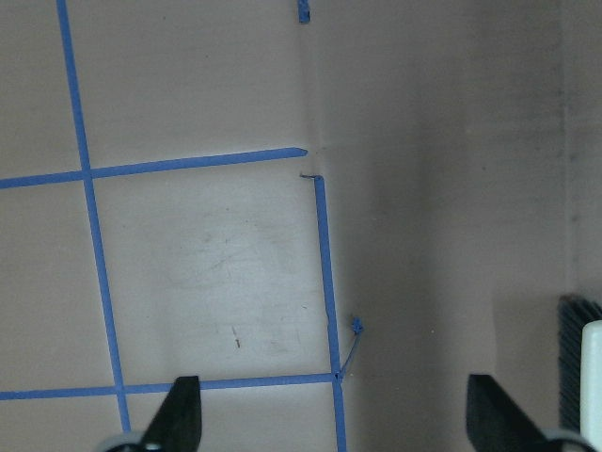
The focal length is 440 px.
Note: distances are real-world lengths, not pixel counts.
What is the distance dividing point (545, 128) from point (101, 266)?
0.472 m

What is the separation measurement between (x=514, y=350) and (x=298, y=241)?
0.814ft

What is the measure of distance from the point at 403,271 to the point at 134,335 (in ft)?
0.972

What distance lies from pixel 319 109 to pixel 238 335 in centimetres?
24.9

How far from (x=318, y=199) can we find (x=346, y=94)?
0.347 feet

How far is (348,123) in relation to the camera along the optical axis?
431mm

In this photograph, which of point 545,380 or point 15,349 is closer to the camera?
point 545,380

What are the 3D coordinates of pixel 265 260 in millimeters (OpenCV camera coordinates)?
(-39, 34, 454)

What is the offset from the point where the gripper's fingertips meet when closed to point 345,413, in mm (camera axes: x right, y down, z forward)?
(33, 142, 308)

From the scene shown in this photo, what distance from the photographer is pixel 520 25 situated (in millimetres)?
407

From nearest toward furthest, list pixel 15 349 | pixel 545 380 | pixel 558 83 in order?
pixel 558 83
pixel 545 380
pixel 15 349

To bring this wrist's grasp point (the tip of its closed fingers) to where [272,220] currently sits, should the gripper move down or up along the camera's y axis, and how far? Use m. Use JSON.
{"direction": "up", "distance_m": 0.065}

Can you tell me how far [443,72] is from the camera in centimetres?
41.8

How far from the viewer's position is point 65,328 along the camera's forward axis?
0.479 meters

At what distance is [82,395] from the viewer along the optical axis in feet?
1.600

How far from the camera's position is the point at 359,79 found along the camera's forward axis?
424mm

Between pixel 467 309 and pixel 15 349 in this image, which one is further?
pixel 15 349

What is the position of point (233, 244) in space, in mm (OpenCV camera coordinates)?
(-73, 17, 454)

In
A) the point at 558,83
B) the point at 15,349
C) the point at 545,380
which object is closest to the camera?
the point at 558,83

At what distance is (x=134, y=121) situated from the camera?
0.446 m

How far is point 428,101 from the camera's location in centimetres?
42.2

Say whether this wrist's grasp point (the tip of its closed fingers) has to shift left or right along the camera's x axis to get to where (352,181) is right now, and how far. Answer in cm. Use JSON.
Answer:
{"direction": "right", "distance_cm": 3.6}

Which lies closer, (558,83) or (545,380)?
(558,83)

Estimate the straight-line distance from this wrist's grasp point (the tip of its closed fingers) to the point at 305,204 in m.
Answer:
0.295

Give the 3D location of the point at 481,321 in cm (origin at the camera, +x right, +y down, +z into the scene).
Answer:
(18.1, 9.6, 44.5)

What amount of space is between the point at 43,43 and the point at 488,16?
440 millimetres

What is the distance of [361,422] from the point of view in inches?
18.42
